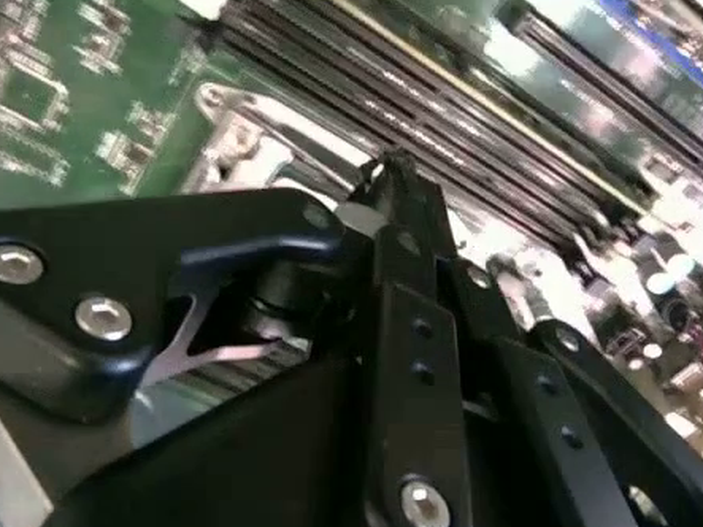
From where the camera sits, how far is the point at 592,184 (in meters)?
0.201

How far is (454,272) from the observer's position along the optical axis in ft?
0.395

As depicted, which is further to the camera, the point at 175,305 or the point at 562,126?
the point at 562,126

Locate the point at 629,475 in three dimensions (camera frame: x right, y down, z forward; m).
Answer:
(0.043, 0.032, 0.097)

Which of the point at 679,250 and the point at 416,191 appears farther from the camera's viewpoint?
the point at 679,250

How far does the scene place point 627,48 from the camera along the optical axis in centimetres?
17.9

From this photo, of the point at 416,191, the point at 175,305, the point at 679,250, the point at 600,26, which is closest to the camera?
the point at 175,305

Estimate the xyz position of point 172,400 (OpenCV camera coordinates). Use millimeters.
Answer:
(-72, 55, 255)

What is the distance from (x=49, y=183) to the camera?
0.663 ft

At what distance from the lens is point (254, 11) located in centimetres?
16.7

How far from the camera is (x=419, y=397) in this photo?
3.09 inches

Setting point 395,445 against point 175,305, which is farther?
point 175,305

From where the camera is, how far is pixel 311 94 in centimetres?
18.1

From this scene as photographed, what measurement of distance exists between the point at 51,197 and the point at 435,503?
0.182 meters

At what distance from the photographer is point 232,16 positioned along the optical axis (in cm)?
16.5

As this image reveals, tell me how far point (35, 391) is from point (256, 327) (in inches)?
1.69

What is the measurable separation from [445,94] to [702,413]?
0.526ft

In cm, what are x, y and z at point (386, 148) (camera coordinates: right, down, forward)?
(1.1, -3.5, 19.3)

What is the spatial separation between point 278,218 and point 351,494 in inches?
2.10

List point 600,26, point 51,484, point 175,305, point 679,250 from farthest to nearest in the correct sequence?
point 679,250, point 600,26, point 175,305, point 51,484

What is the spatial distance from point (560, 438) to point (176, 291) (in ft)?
0.183

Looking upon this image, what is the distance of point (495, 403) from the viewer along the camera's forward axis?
0.092 metres

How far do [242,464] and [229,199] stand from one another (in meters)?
0.050
